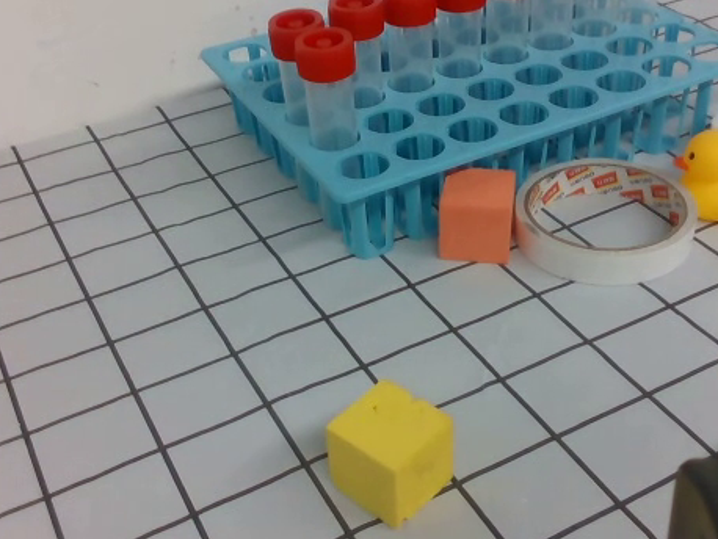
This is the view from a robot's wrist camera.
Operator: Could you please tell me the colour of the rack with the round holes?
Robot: Light blue
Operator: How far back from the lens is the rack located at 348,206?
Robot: 0.478 m
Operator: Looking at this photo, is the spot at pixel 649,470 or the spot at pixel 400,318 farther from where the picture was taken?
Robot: the spot at pixel 400,318
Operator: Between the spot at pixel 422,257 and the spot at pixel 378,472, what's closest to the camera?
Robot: the spot at pixel 378,472
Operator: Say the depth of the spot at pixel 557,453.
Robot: 0.385 m
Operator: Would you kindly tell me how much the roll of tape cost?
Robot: I'm sorry, but I can't tell the tape's price from the photo.
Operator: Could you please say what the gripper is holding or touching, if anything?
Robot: Nothing that can be seen
